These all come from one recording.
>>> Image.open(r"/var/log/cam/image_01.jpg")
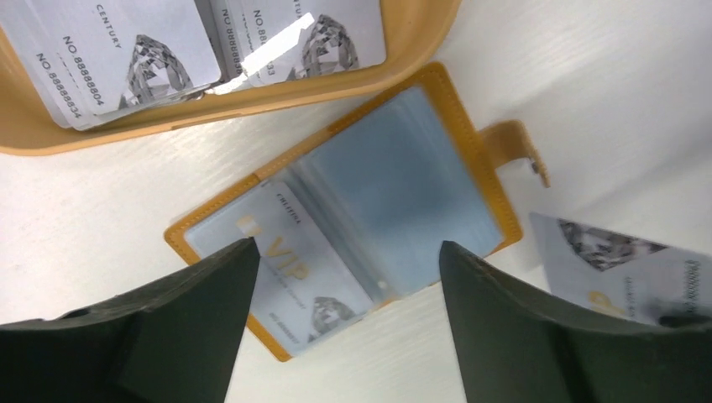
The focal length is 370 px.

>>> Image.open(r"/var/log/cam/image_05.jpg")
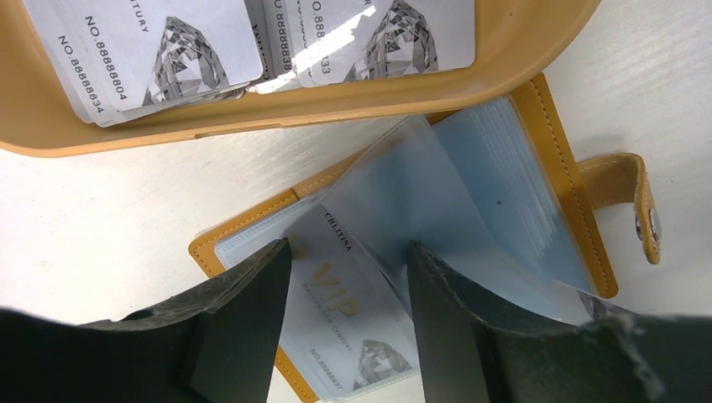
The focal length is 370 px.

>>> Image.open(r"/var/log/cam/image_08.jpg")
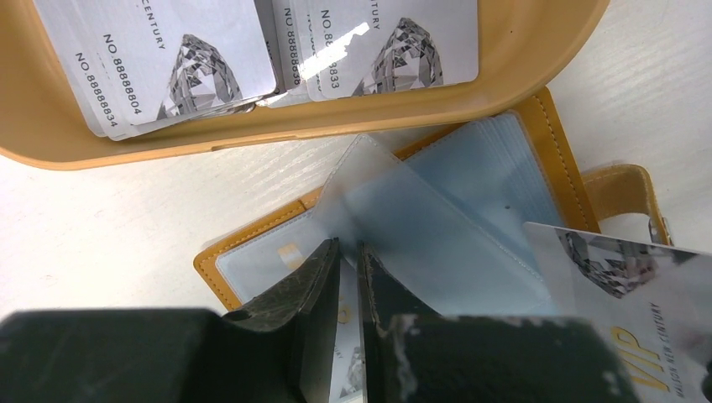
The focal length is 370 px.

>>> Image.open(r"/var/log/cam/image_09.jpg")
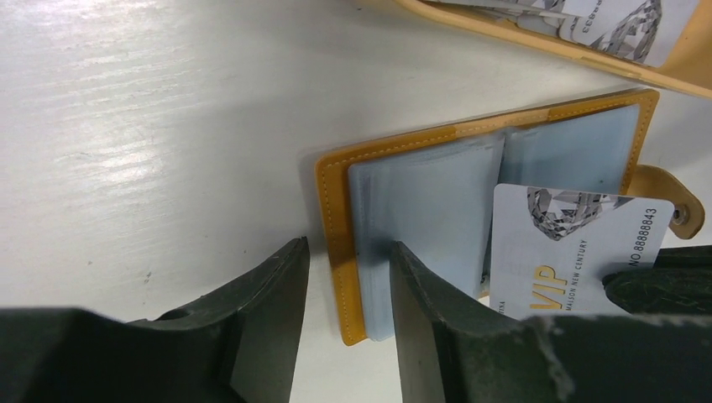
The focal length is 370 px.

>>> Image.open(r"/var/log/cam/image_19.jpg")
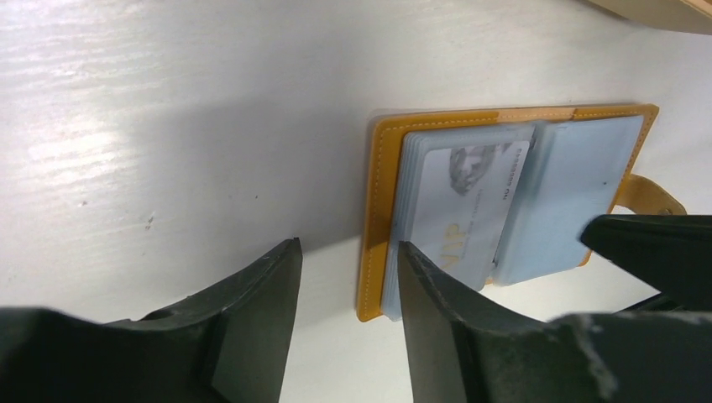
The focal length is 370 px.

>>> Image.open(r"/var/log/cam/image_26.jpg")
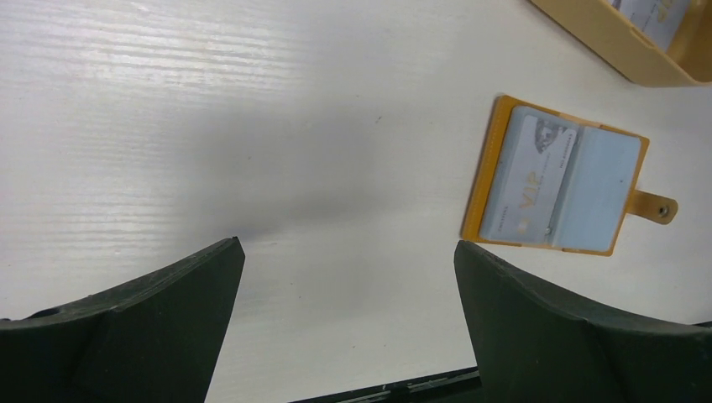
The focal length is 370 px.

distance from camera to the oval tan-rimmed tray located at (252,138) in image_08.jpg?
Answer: 10.4 cm
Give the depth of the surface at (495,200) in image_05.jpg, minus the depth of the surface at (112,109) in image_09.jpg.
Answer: 2.3 cm
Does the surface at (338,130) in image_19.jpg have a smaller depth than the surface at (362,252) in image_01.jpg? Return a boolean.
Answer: true
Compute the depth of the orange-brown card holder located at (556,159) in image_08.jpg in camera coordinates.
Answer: 13.4 cm
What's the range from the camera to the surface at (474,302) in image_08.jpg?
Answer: 15.2 cm
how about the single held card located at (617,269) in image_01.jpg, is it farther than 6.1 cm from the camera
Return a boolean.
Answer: true
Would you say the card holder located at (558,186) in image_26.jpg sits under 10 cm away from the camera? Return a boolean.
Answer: false
